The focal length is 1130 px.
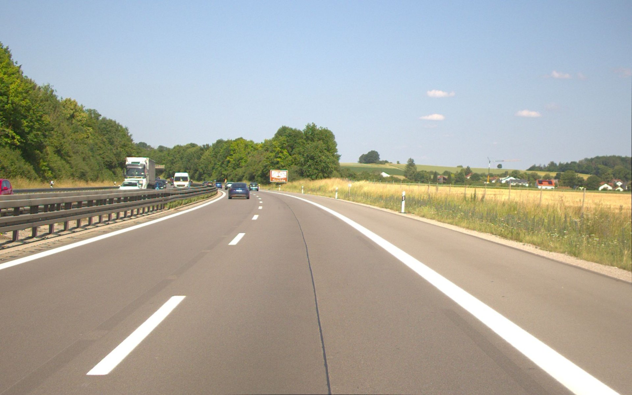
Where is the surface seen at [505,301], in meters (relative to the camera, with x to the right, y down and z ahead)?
(2.37, 1.33, 13.99)

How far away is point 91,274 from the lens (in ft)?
58.3

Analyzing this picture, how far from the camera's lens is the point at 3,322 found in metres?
11.7

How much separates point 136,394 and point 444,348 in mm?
3319

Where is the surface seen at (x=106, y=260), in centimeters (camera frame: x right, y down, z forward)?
(-379, 122, 2062)

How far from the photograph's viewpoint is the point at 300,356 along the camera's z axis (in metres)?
9.66

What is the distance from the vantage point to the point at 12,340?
1052 centimetres

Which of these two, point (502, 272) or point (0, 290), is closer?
point (0, 290)

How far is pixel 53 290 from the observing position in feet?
50.2

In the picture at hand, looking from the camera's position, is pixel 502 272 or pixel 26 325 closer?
pixel 26 325

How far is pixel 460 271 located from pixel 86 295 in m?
6.66

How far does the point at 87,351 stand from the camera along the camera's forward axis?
9.98 metres

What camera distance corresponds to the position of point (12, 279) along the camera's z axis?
16.6 m

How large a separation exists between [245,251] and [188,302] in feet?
31.3

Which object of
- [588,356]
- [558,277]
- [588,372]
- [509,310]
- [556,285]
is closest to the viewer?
[588,372]

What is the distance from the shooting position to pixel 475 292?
15.0 m

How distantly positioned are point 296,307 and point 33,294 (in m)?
3.61

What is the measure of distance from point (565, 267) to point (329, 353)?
10168 mm

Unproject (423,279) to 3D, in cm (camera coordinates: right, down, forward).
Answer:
(165, 129, 1695)

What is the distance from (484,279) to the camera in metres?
16.9

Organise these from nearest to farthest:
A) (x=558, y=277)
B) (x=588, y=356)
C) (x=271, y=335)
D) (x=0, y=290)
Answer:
(x=588, y=356) → (x=271, y=335) → (x=0, y=290) → (x=558, y=277)

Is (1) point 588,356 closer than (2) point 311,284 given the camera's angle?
Yes

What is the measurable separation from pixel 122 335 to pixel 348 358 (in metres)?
2.56
